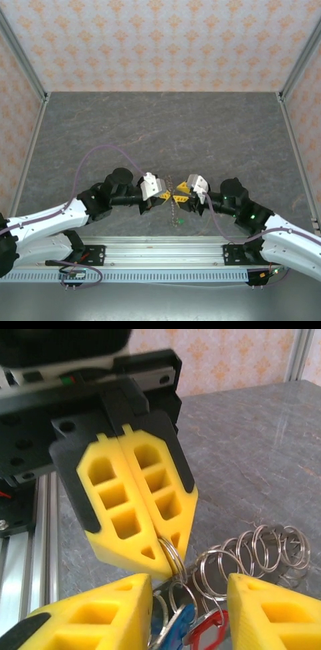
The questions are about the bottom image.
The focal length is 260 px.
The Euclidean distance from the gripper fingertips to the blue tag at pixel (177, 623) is 24 mm.
